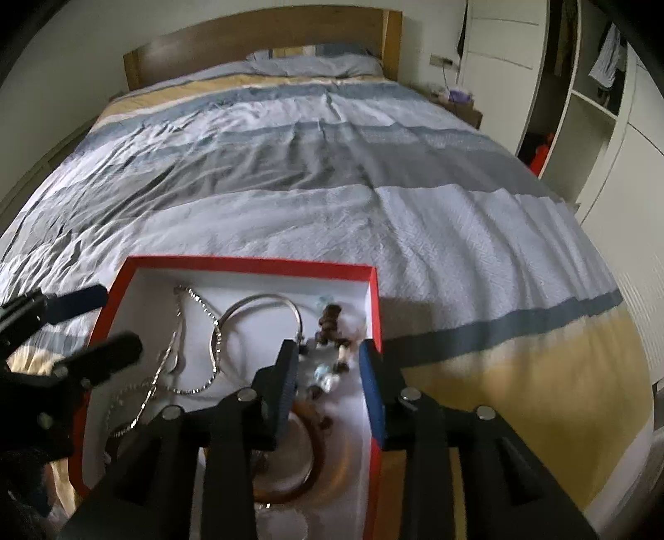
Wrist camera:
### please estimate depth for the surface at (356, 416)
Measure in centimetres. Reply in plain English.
The depth of the surface at (356, 416) is 14.1 cm.

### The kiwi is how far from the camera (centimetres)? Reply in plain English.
I don't see any kiwi in this image.

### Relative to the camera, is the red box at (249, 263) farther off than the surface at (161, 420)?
yes

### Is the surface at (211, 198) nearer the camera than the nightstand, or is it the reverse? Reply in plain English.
Looking at the surface at (211, 198) and the nightstand, the camera sits closer to the surface at (211, 198).

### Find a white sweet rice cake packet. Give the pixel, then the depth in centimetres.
I can't find the white sweet rice cake packet in this picture.

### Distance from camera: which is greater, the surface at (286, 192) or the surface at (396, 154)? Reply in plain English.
Between the surface at (286, 192) and the surface at (396, 154), the greater distance from the camera belongs to the surface at (396, 154).

